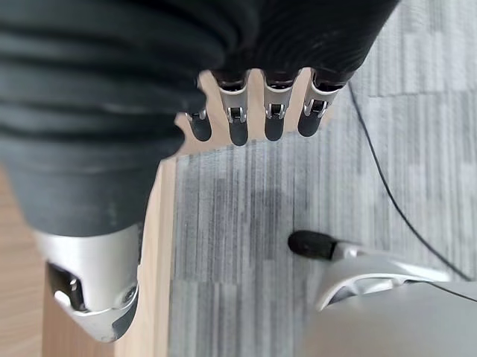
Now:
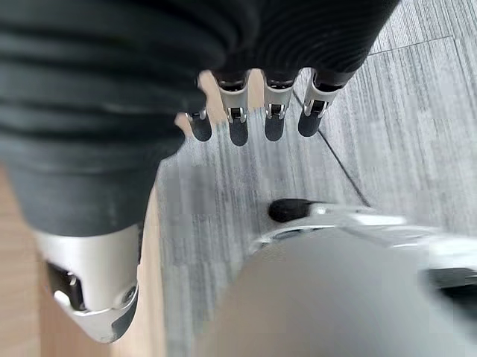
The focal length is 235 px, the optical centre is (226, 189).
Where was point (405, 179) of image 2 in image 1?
[436, 227]
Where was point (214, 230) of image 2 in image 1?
[228, 251]
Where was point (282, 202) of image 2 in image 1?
[303, 234]
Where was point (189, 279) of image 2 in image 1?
[197, 297]
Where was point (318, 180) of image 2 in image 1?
[345, 214]
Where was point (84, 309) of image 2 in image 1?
on the gripper
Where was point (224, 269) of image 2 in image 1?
[235, 292]
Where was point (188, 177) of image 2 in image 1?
[208, 192]
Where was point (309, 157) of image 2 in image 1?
[338, 189]
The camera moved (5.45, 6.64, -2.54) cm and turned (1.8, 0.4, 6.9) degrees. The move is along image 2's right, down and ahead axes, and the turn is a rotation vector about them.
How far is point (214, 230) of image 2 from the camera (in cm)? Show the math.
Match in image 1: (228, 251)
Lens distortion: small
Corrected for the turn = (228, 251) rotated by (-1.8, -0.4, -6.9) degrees = (234, 258)
Disparity in y = 258 - 230 = 28 px
Pixels from centre = 258 - 189 = 69 px
Depth = (focal length * move down - pixels from centre * move ahead) / disparity = (235 * 6.64 - 69 * (-2.54)) / 28 = (1560.4 - (-175.26)) / 28 = 1735.66 / 28 = 62.0 cm
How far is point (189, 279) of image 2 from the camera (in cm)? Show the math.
Match in image 1: (197, 297)
Lens distortion: small
Corrected for the turn = (197, 297) rotated by (-1.8, -0.4, -6.9) degrees = (209, 309)
Disparity in y = 309 - 279 = 30 px
Pixels from centre = 309 - 189 = 120 px
Depth = (focal length * move down - pixels from centre * move ahead) / disparity = (235 * 6.64 - 120 * (-2.54)) / 30 = (1560.4 - (-304.8)) / 30 = 1865.2 / 30 = 62.2 cm
